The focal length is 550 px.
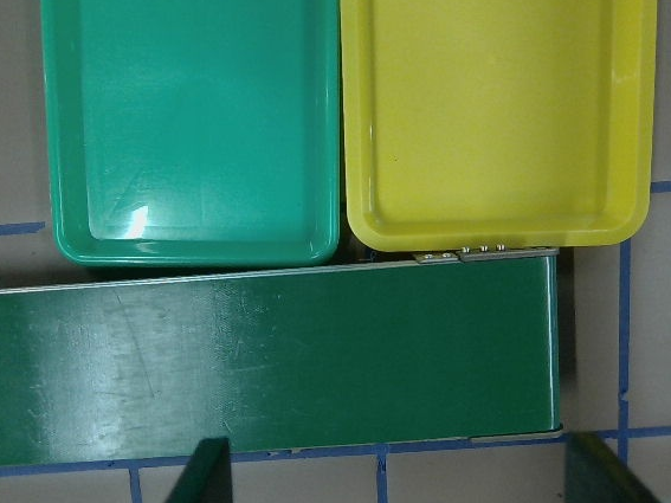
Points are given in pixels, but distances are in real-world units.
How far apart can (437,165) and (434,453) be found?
281mm

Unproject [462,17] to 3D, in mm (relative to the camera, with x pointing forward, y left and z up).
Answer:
(480, -111, 206)

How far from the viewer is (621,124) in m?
0.475

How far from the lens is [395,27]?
0.483 meters

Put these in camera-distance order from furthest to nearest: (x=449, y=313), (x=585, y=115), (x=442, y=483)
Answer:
(x=442, y=483) → (x=585, y=115) → (x=449, y=313)

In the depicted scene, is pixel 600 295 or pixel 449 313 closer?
pixel 449 313

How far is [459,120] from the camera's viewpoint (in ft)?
1.618

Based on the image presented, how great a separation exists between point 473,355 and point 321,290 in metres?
0.137

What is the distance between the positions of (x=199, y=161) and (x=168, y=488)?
1.066 ft

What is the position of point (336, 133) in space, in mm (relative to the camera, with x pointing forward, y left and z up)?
(475, -1, 102)

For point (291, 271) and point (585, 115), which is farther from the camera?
point (585, 115)

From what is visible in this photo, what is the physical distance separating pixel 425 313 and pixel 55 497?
1.383 ft

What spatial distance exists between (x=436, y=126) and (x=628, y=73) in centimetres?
17.0

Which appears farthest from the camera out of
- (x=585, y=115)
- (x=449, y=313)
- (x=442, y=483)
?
(x=442, y=483)

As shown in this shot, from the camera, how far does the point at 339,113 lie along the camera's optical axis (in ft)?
1.553

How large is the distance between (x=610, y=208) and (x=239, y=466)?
16.91 inches

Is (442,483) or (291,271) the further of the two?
(442,483)

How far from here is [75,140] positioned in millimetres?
498

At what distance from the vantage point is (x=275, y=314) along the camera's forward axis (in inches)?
17.82

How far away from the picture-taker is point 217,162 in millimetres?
505

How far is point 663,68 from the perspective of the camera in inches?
18.89

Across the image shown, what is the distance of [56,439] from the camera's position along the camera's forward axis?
1.569ft

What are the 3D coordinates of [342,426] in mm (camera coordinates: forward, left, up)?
(464, -6, -148)
